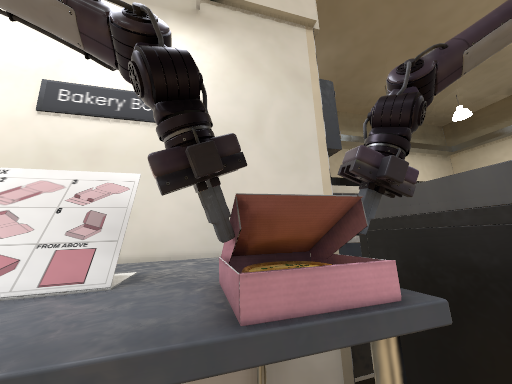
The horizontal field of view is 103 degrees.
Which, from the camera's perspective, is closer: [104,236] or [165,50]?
[165,50]

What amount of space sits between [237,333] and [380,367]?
0.736 ft

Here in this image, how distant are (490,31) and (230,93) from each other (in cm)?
98.0

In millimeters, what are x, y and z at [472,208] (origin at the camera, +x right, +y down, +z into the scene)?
(512, 39, 486)

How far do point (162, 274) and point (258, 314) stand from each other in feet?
1.314

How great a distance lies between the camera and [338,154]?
25.113 ft

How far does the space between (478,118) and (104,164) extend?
12.606 metres

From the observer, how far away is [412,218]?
62.1 centimetres

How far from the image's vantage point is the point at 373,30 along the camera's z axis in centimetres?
489.5

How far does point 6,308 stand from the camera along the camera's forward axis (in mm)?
289

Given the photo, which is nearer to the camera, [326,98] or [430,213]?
[430,213]

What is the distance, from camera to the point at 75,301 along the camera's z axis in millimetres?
310

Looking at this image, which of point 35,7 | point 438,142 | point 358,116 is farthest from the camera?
point 438,142

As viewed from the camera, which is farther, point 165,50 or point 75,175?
point 75,175

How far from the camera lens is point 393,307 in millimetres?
237

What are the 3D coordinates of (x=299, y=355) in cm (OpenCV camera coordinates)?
(4.1, 15.5, 19.5)

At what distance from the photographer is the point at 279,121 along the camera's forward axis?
3.820ft

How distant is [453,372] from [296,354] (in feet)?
2.072

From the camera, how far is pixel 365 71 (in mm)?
6140

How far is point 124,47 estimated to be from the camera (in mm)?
255

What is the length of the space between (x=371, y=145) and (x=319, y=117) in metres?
0.997

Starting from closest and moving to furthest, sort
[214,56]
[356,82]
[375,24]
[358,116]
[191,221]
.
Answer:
[191,221], [214,56], [375,24], [356,82], [358,116]

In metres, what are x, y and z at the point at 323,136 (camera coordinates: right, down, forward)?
(0.402, -0.331, 1.226)
